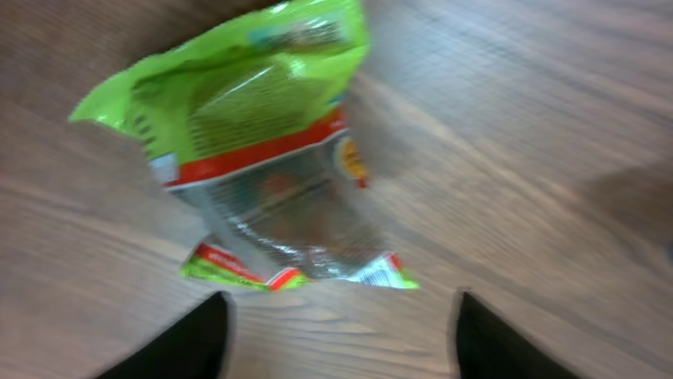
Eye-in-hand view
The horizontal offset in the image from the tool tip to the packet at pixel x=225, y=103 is 1.8 inches to the left.
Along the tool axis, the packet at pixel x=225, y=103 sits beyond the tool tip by 2.7 inches.
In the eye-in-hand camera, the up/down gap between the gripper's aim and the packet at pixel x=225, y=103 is 1.7 inches up.
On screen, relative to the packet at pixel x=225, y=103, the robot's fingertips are lower.
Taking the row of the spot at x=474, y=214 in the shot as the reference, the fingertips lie below it.
